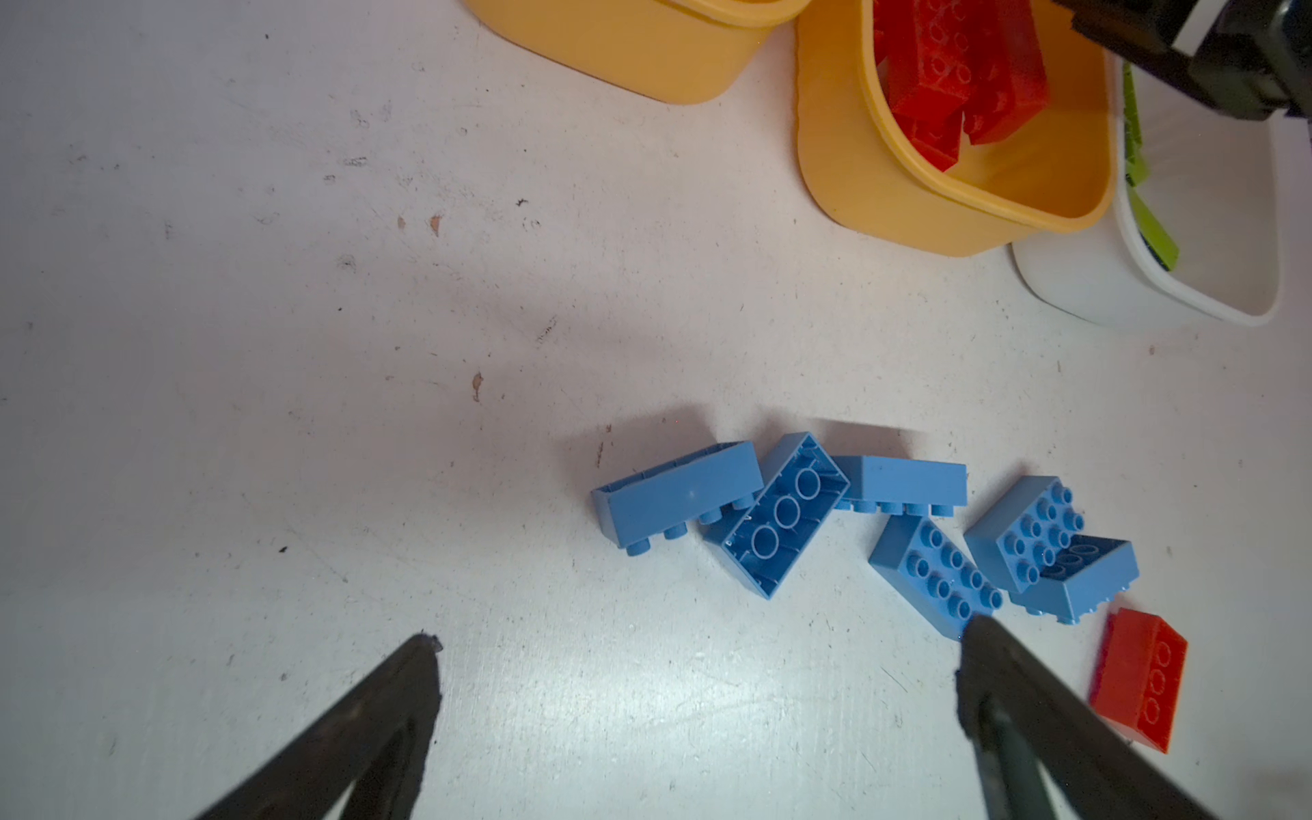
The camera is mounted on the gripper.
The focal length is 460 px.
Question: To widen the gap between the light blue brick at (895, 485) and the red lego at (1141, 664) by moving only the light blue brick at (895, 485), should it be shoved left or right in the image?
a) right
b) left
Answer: b

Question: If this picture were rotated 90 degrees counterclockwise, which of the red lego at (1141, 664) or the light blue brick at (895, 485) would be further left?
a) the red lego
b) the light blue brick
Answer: b

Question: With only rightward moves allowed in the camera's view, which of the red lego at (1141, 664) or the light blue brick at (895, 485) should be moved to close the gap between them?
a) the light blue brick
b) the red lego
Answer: a

